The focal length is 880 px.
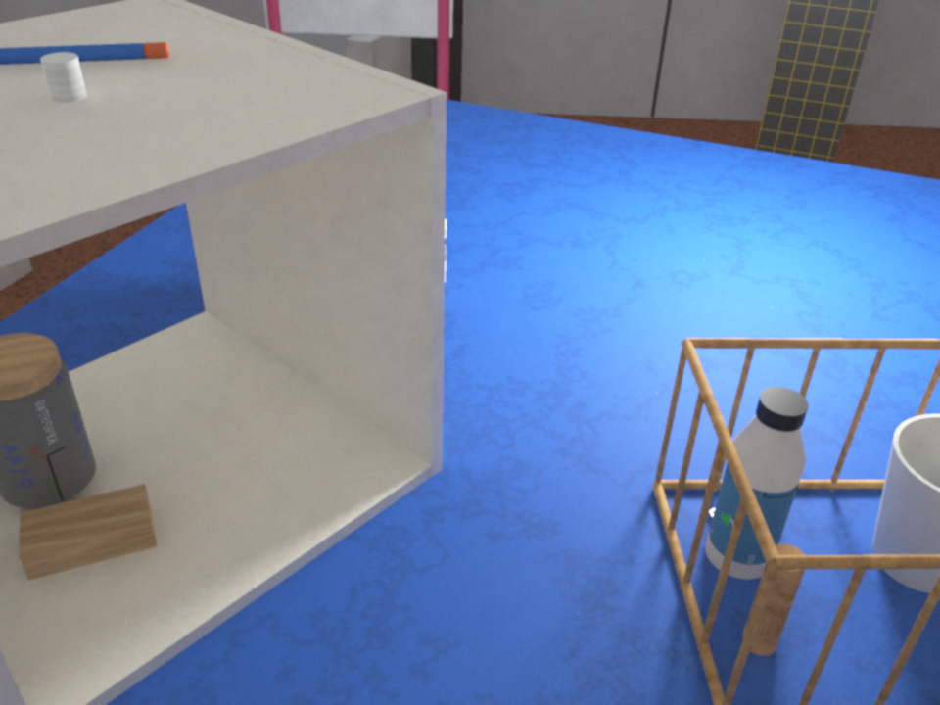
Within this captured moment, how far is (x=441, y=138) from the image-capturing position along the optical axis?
54.1 cm

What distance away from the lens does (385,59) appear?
282.9 centimetres

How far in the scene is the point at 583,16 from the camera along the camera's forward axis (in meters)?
3.134

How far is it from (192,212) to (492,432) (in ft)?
1.105

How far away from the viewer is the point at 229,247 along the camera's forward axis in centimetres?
77.4

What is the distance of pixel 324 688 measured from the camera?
54.3 cm

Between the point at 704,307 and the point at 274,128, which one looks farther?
the point at 704,307

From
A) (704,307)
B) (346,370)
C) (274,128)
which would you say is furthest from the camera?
(704,307)

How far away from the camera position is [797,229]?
106.6 centimetres

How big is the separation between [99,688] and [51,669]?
36 mm

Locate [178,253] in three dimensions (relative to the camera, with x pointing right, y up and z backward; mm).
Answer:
(-325, 111, -980)

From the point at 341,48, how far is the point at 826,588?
2.996 metres

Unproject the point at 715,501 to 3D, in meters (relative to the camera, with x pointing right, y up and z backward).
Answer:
(0.191, -0.116, -0.685)

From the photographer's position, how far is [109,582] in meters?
0.592

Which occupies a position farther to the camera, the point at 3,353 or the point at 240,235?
the point at 240,235

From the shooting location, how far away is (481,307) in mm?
904

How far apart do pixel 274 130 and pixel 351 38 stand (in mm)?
2436
